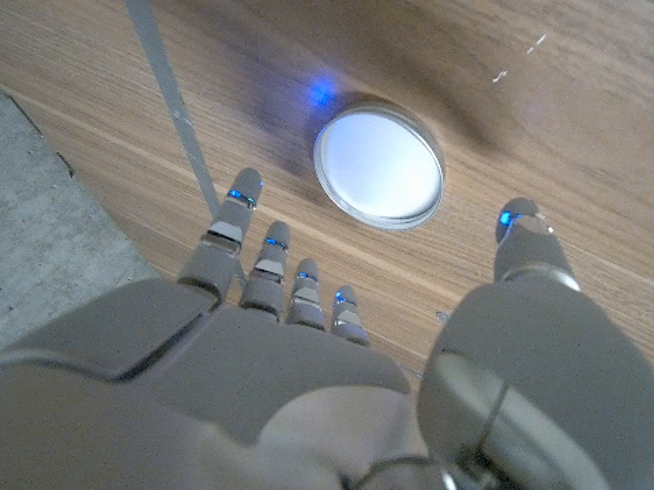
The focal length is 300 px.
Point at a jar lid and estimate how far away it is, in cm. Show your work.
Pixel: (379, 166)
Edge pixels: (333, 119), (431, 217)
Size in pixels = √((431 − 333)² + (217 − 119)²) = 139 px
Actual size ≈ 8.0 cm
Depth = focal length × actual size / size in pixels = 300 × 8.0 / 139 = 17.3 cm
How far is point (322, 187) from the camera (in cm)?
22.9
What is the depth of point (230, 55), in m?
0.171
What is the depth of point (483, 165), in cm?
16.6
